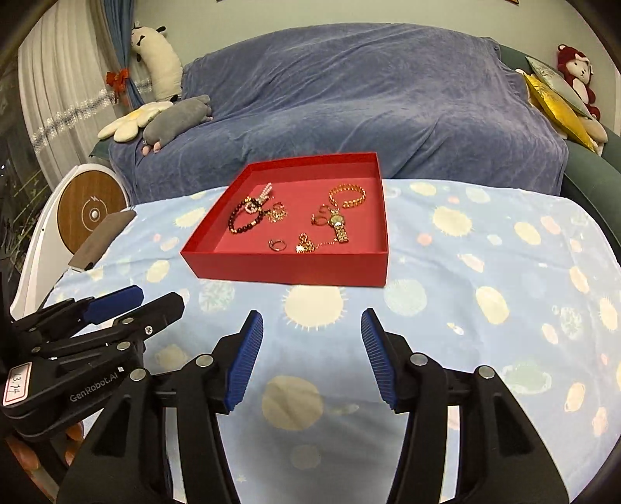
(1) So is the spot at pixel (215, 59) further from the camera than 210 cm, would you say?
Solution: no
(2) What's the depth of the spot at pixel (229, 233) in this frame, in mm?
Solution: 359 mm, roughly.
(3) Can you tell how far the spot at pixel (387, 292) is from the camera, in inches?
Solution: It's 9 in away.
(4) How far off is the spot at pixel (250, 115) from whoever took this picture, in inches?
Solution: About 40 in.
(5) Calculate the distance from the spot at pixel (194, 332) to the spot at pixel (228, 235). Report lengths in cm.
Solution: approx 16 cm
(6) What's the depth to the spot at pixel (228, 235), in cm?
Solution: Close to 35 cm.
